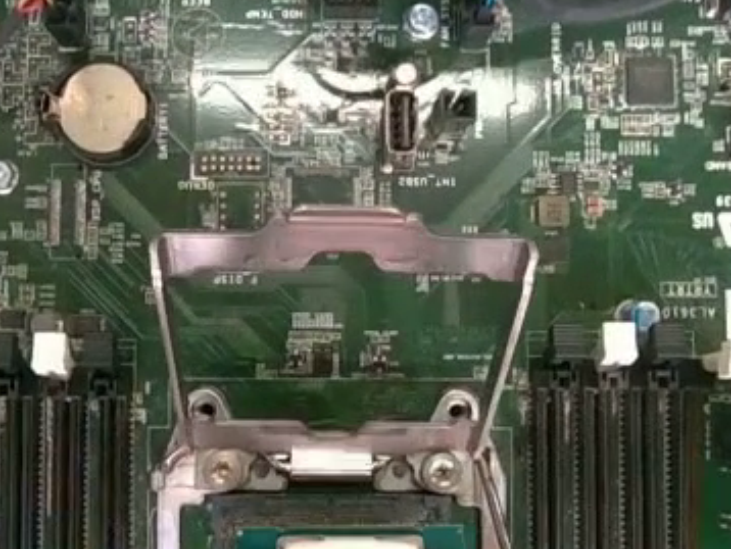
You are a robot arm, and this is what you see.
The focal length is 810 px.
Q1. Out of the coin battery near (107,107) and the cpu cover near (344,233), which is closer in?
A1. The cpu cover.

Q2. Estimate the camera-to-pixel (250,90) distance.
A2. Approx. 0.184 m.

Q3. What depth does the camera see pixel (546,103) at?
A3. Approx. 0.189 m.

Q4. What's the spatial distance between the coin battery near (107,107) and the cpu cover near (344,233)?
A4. Approx. 0.081 m.

